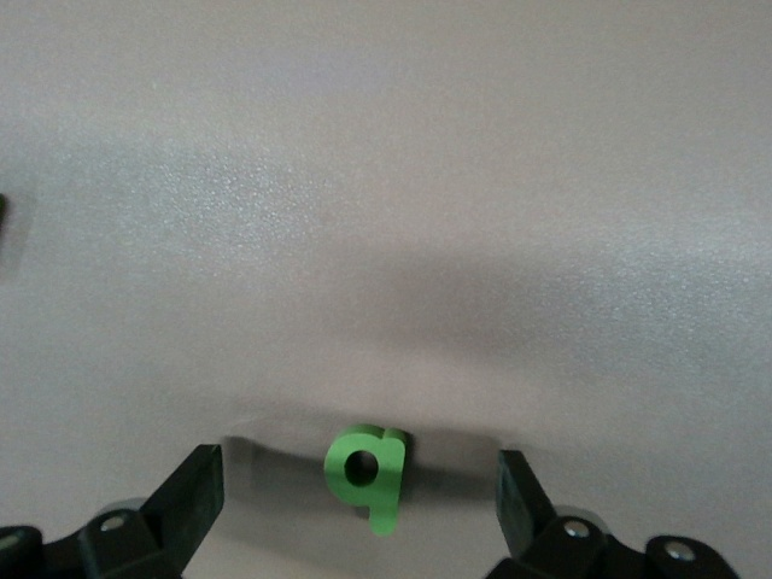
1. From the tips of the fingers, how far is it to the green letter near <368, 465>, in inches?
approx. 0.7 inches
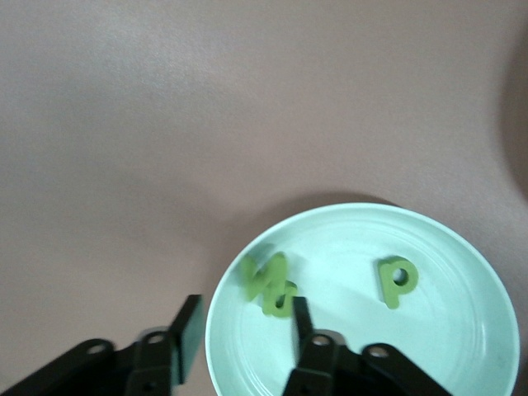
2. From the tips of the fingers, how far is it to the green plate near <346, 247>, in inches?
approx. 3.5 inches
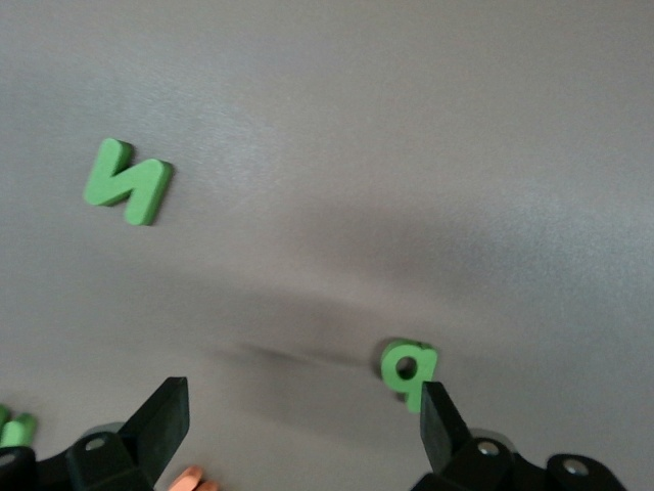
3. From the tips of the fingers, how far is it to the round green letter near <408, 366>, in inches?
approx. 2.2 inches
